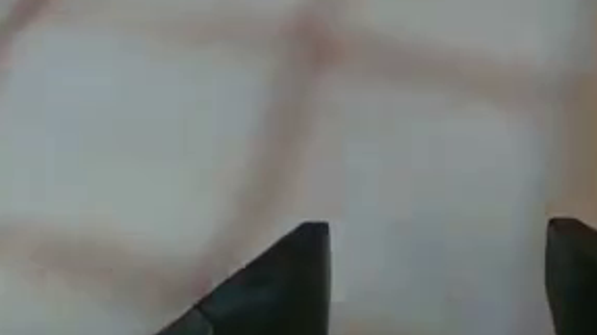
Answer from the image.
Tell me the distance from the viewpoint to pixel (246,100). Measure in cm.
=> 15.7 cm
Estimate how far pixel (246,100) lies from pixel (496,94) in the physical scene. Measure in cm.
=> 5.8 cm
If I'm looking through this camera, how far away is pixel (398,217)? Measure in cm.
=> 13.9 cm
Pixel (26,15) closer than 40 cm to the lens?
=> yep
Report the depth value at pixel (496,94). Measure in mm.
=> 154 mm
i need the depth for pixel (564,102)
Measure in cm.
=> 15.2 cm
